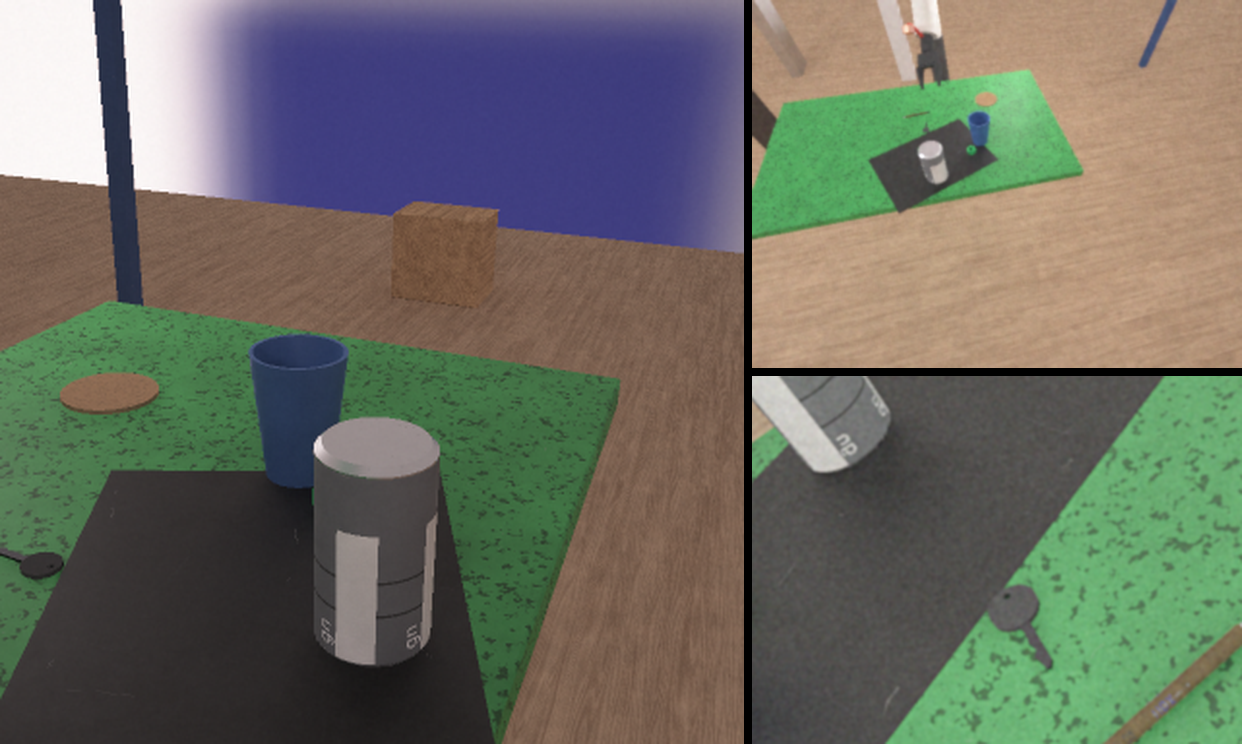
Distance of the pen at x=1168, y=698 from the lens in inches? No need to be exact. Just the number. 10
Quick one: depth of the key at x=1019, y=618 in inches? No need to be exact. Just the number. 12
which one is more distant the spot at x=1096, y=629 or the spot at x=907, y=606 spot at x=907, y=606
